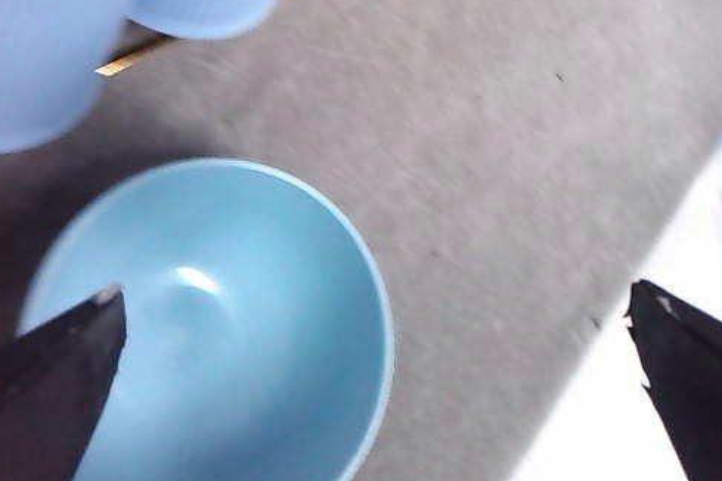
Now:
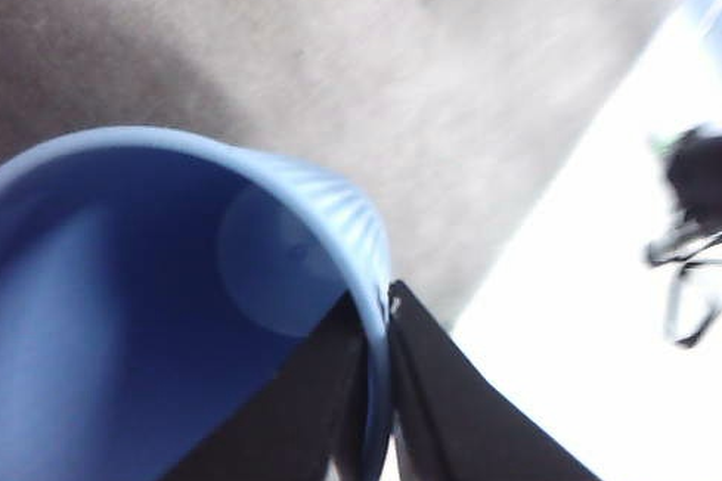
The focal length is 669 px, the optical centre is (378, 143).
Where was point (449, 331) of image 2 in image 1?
[596, 325]
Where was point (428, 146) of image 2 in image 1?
[569, 179]
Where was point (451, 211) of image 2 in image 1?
[589, 231]
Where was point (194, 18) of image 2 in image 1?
[416, 64]
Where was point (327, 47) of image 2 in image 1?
[497, 97]
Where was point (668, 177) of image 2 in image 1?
out of view
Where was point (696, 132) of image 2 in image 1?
out of view
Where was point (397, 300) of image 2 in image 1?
on the gripper
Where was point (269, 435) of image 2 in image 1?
on the gripper
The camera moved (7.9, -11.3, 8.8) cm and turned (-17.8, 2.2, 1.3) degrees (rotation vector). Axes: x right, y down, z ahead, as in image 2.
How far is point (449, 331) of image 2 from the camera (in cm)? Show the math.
In image 1: (596, 325)
Lens distortion: small
Without the rotation = (596, 325) rotated by (17.8, -2.2, -1.3) degrees = (563, 108)
Shift in y = 108 - 331 = -223 px
Pixels from centre = 108 - 143 = -35 px
Depth = (focal length * move down - pixels from centre * move ahead) / shift = (669 * (-11.3) - (-35) * 8.8) / (-223) = (-7559.7 - (-308)) / (-223) = -7251.7 / (-223) = 32.5 cm
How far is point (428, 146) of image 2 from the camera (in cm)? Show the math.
In image 1: (569, 179)
Lens distortion: small
Without the rotation = (569, 179) rotated by (17.8, -2.2, -1.3) degrees = (546, -36)
Shift in y = -36 - 146 = -182 px
Pixels from centre = -36 - 143 = -179 px
Depth = (focal length * move down - pixels from centre * move ahead) / shift = (669 * (-11.3) - (-179) * 8.8) / (-182) = (-7559.7 - (-1575.2)) / (-182) = -5984.5 / (-182) = 32.9 cm
